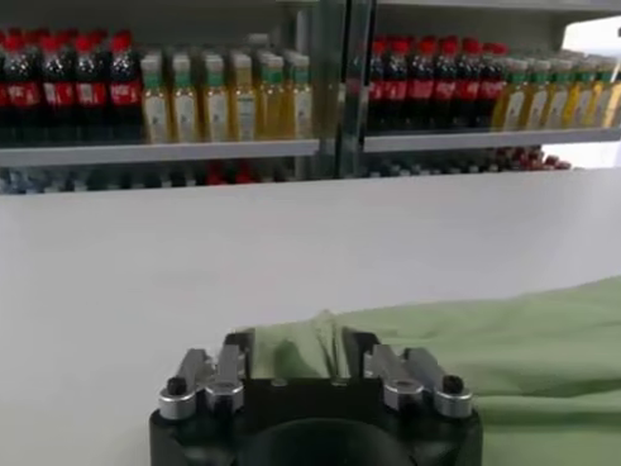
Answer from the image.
**Question:** How far is point (x=485, y=215) from where the picture was taken (inches)?
**Answer:** 19.7 inches.

**Question:** Between point (x=367, y=188) and point (x=361, y=79), which is at greater depth?
**Answer:** Point (x=361, y=79).

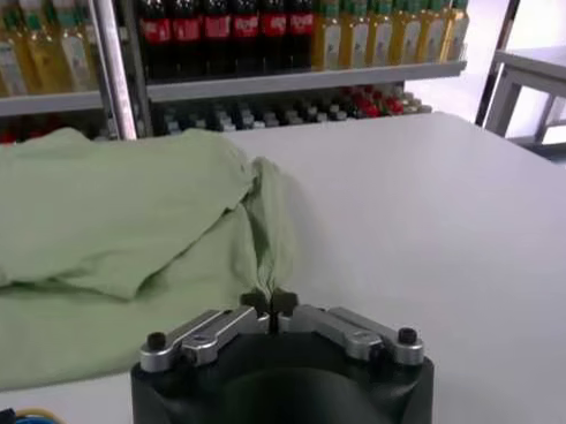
**Question:** How far is point (x=450, y=394) from where the picture was taken (inches)?
**Answer:** 7.8 inches.

**Question:** Between point (x=297, y=58) and point (x=59, y=209), which is at greater depth?
**Answer:** Point (x=297, y=58).

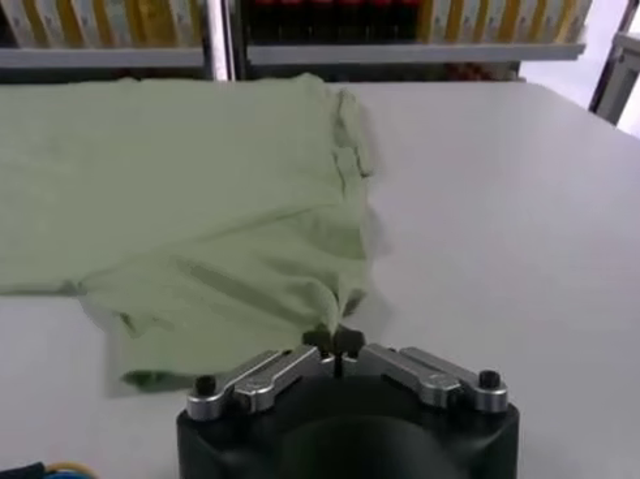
**Question:** How far is point (x=632, y=193) from where the picture was taken (inches)?
**Answer:** 14.9 inches.

**Question:** Between point (x=269, y=215) and point (x=433, y=303), which is at greater depth?
**Answer:** Point (x=269, y=215).

